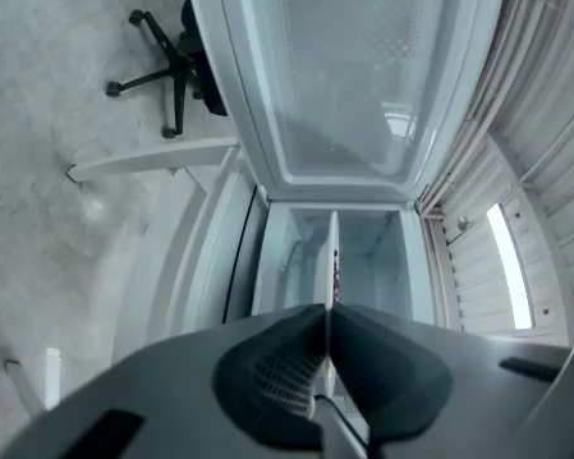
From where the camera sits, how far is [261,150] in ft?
0.67

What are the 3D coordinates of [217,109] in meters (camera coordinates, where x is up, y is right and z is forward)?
(0.427, -0.267, 0.622)

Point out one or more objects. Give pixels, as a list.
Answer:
- plate (333, 258)

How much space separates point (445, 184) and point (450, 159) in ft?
1.07

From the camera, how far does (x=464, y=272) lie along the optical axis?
181.8 centimetres

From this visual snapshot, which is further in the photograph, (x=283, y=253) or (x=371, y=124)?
(x=283, y=253)

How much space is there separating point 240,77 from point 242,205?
15.7cm

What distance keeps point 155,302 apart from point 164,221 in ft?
0.48

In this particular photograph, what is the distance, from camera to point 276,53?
0.12 metres

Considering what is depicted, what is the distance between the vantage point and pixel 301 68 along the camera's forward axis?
0.13m

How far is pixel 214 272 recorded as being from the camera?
213 mm

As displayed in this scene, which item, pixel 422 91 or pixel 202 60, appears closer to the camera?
pixel 422 91

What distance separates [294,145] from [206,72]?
604mm

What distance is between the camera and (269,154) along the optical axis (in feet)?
0.69

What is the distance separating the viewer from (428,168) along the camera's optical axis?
0.550 ft

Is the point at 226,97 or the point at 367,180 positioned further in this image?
the point at 367,180

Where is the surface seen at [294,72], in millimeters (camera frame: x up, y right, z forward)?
(133, 1, 134)

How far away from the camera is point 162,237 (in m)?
0.35
